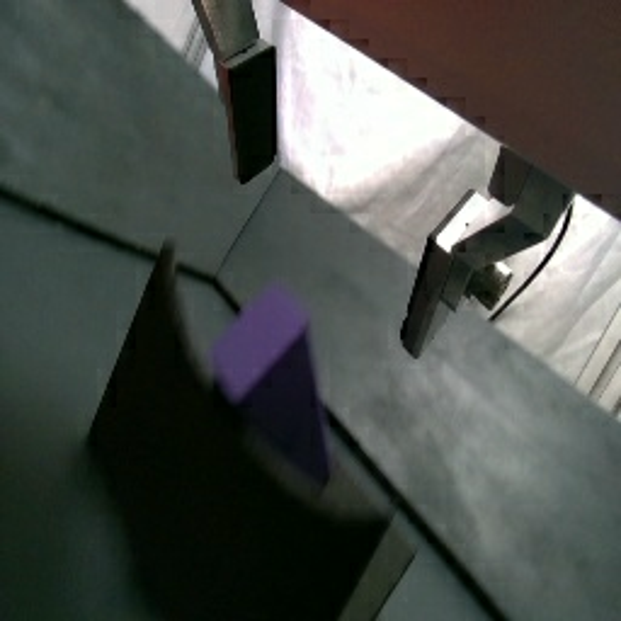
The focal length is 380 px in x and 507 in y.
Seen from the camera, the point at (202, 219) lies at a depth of 45.7 cm.
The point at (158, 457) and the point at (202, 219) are 34.5 cm apart.
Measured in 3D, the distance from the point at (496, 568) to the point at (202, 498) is 25.3 cm.
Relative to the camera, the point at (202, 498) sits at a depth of 12.9 cm.
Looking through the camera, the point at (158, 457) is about 14.3 cm away.
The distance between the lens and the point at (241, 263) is 47.9 cm.
